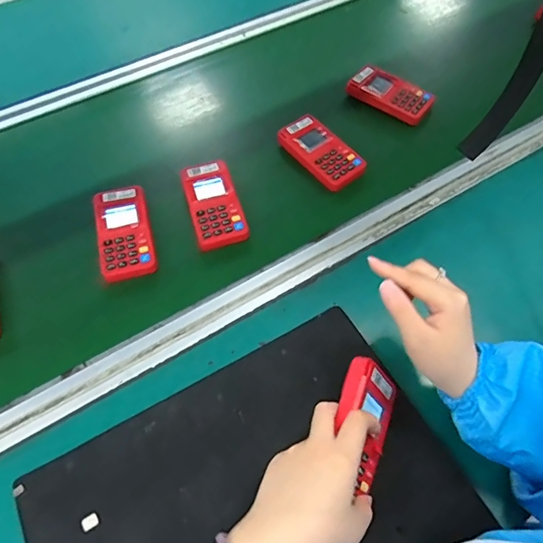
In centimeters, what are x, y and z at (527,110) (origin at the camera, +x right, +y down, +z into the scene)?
(41.6, -26.1, 73.9)

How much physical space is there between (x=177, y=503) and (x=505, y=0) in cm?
106.9

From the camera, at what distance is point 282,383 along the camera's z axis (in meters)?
0.447

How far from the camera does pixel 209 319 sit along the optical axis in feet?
1.626

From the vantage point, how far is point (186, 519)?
0.386m

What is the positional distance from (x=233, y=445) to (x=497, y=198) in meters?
0.424

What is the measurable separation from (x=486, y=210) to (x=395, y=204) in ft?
0.361

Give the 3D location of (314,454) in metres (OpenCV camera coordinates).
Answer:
(0.032, 0.138, 0.343)

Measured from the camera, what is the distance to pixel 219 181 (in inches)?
22.73

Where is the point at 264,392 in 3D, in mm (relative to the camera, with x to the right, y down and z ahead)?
(-7, 118, 444)

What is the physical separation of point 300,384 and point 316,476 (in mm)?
125

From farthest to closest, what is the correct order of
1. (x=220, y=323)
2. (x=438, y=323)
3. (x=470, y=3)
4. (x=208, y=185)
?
(x=470, y=3) > (x=208, y=185) > (x=220, y=323) > (x=438, y=323)

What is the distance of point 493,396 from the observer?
363 mm

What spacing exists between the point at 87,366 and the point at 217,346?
0.137m

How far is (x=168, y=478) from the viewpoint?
406 mm

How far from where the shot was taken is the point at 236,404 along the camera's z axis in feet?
1.440

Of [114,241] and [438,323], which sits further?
[114,241]

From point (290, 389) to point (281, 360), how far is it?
0.103ft

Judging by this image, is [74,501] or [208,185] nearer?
[74,501]

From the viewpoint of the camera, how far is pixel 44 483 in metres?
0.404

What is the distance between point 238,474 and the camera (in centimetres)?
40.6

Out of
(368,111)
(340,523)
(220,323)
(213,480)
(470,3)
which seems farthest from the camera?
(470,3)

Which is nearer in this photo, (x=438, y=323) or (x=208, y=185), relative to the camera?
(x=438, y=323)
